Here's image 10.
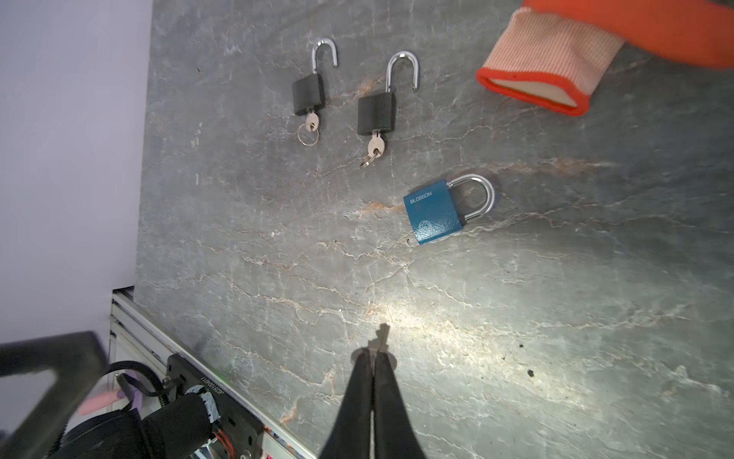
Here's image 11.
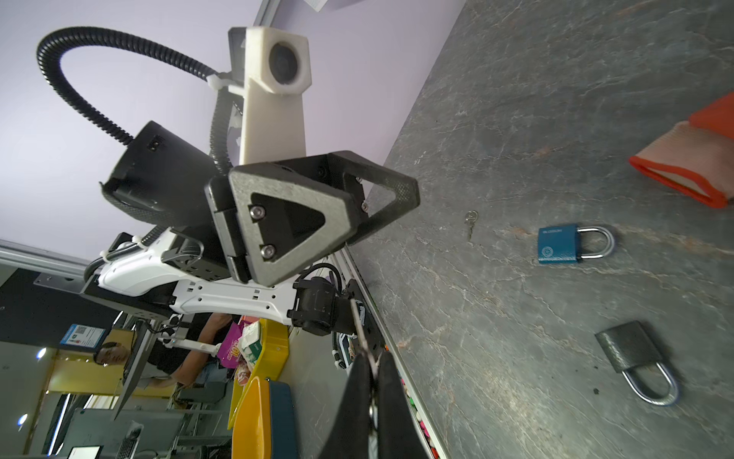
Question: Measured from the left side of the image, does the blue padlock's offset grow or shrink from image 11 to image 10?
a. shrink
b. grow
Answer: a

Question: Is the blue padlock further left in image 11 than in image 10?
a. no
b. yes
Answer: a

